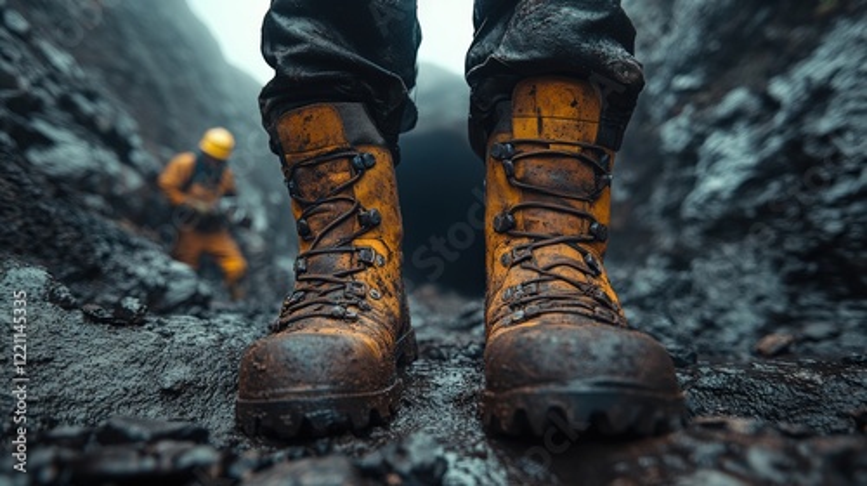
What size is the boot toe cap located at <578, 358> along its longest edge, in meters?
0.106 m or so.
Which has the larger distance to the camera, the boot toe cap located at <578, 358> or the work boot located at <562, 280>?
Probably the work boot.
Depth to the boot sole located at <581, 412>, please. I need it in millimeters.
307 mm, roughly.
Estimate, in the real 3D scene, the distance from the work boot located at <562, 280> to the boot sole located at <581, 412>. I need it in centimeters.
~12.2 cm
